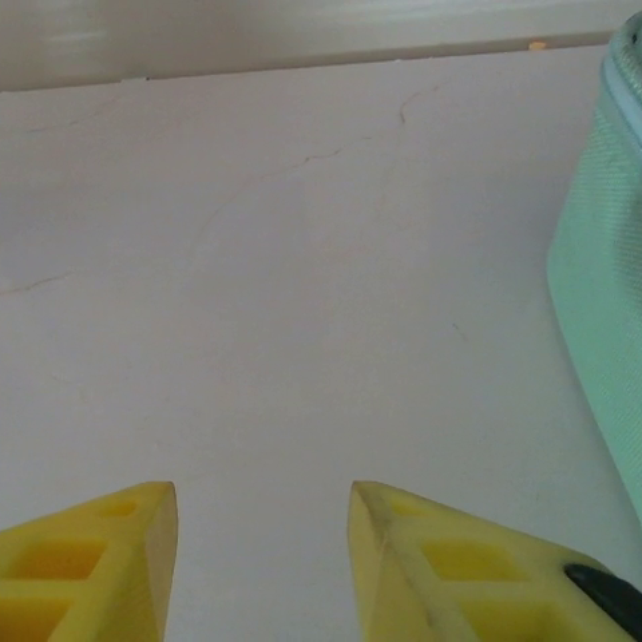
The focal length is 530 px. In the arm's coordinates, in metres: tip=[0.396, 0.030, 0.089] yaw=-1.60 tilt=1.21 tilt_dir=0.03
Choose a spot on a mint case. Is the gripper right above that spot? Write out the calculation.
Mint case: pixel (619, 308)
Where the gripper would land: (301, 614)
Offset right in the image: about 0.099 m
Offset up in the image: about 0.067 m
Image right, in the arm's axes = (cos(yaw), sin(yaw)) = (cos(-1.60), sin(-1.60)) = (-0.029, -1.000)
Image up, in the arm's axes = (-sin(yaw), cos(yaw)) = (1.000, -0.029)
Move = offset right * image right + offset up * image up = 0.099 * (-0.029, -1.000) + 0.067 * (1.000, -0.029) = (0.064, -0.101) m
New position = tip + move = (0.396, 0.030) + (0.064, -0.101) = (0.460, -0.071) m
Length of the move = sqrt(0.064^2 + (-0.101)^2) = 0.120 m
Lined up (within 0.02 m)? 0.120 >= 0.02, so no
